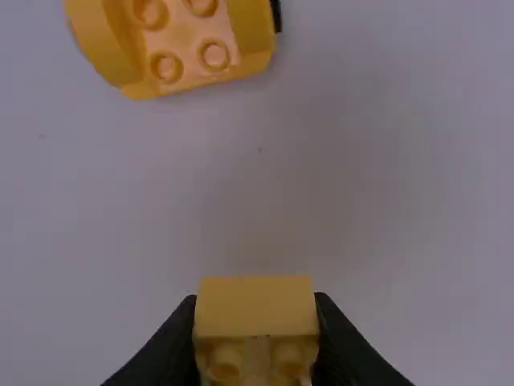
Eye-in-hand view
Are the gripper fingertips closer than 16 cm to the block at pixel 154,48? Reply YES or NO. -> YES.
